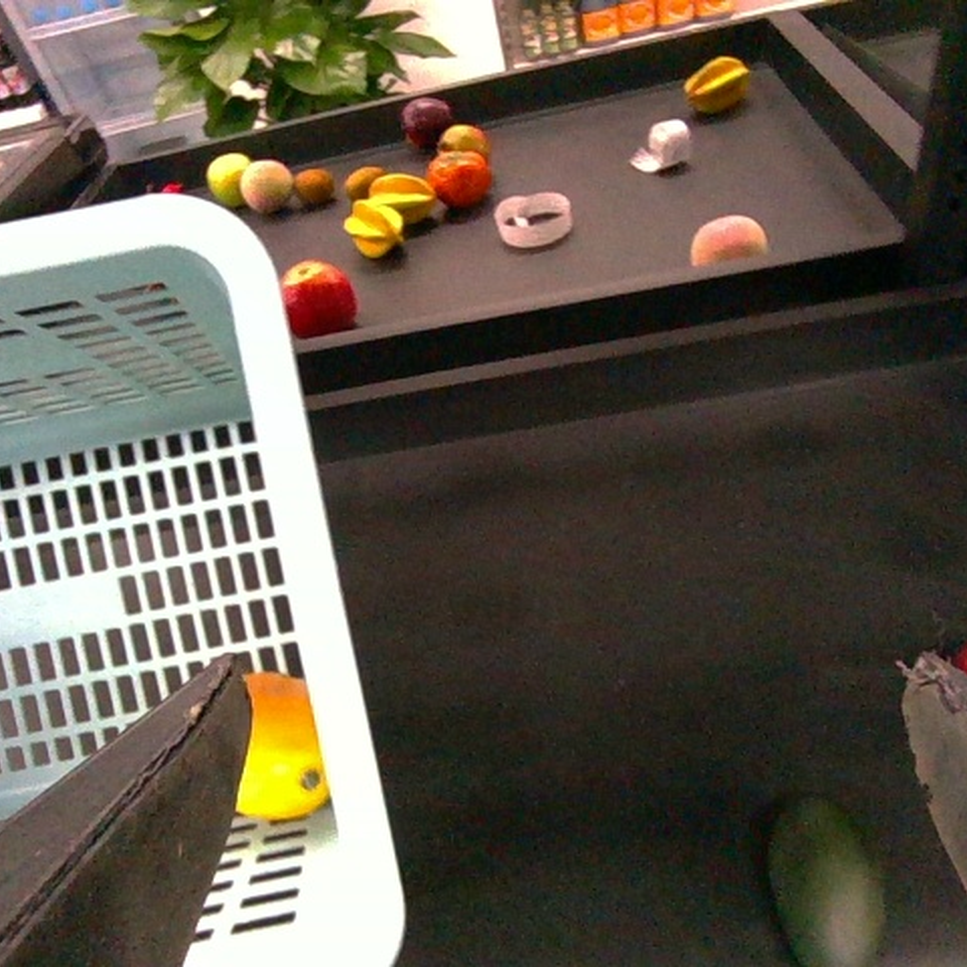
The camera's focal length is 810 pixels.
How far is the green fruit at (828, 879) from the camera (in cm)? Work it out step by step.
Actual size: about 5.9 cm
Endpoints: (768, 884), (881, 876)
Size in the image = sqrt((881 - 768)^2 + (884 - 876)^2) = 113 px
Depth = focal length * actual size / size in the image = 810 * 5.9 / 113 = 42.3 cm
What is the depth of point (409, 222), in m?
1.148
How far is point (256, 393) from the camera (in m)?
0.266
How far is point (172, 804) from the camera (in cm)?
7.9
